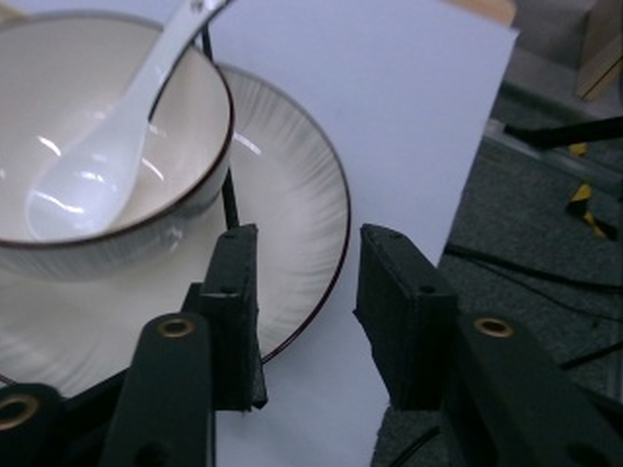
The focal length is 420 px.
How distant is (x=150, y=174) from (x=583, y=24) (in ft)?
6.55

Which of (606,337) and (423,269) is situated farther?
(606,337)

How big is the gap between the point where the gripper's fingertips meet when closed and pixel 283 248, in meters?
0.09

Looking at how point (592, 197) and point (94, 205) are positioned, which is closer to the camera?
point (94, 205)

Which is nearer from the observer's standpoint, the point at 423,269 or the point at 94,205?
the point at 423,269

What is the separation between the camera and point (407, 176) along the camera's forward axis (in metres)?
0.25

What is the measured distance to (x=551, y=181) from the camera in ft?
3.99

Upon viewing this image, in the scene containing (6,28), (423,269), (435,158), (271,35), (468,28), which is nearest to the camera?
(423,269)

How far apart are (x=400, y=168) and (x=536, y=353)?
0.20 m

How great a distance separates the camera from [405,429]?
0.82 m

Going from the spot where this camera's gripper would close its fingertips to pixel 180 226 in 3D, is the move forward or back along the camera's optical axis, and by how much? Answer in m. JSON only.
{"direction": "forward", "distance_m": 0.030}

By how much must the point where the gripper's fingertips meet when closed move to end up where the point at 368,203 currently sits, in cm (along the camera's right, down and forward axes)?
(3.2, -2.3, 12.1)

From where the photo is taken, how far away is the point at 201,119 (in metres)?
0.17

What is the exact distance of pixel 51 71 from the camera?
171 mm

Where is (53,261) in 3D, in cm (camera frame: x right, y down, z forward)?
(-7.9, 0.9, 12.3)

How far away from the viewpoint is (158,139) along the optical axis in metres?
0.18

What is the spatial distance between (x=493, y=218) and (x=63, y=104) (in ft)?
3.58

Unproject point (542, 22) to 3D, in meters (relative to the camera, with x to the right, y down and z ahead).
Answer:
(0.851, -0.785, 1.641)

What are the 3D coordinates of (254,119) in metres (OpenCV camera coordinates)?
(-0.032, -0.062, 0.230)

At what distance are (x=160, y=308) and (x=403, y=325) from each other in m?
0.13

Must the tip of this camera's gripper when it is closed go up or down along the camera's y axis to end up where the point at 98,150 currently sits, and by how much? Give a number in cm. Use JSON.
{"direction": "up", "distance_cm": 4.2}

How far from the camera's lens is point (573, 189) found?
1.21 meters

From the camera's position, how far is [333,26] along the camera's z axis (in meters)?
0.31

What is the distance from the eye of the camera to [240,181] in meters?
0.22

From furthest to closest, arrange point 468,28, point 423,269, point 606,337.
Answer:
point 606,337
point 468,28
point 423,269

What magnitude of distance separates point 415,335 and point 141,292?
0.14 m

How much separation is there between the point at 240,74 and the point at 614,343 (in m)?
1.09
